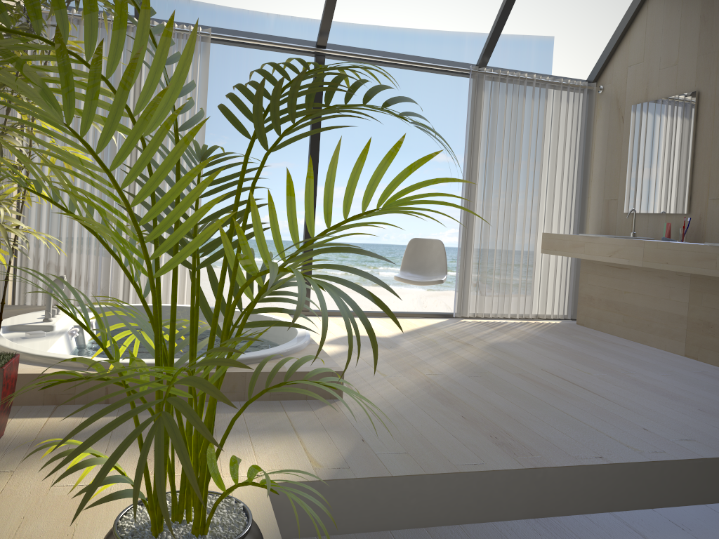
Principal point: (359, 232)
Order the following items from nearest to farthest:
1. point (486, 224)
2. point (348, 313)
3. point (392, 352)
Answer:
point (348, 313)
point (392, 352)
point (486, 224)

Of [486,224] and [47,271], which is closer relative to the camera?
[47,271]

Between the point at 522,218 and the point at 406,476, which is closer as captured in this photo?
the point at 406,476

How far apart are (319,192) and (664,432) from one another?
42.7ft

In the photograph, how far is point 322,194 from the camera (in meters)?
15.3

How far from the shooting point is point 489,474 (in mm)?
2044

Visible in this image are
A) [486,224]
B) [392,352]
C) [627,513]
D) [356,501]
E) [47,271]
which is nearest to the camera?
[356,501]

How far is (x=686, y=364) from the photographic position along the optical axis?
3968 mm

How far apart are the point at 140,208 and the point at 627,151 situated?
3.84 metres

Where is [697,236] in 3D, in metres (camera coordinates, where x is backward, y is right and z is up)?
(-4.34, 2.36, -0.03)

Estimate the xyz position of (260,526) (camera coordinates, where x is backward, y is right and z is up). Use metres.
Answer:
(-1.59, -0.25, -0.75)

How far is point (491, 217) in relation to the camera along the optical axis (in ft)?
17.2

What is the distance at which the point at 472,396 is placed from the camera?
9.56 feet

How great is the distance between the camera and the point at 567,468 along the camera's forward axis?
2.13 m

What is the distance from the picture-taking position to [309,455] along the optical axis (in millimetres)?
2084

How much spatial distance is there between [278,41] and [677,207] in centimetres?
320

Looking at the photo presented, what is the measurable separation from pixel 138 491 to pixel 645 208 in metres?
4.78

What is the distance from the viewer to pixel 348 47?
4.95 metres

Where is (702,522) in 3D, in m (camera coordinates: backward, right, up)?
(-2.15, 1.19, -1.00)

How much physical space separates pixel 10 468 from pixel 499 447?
1.60 m

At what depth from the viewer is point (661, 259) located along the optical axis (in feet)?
12.9

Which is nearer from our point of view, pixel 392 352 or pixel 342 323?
pixel 392 352

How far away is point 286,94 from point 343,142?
14.2 metres
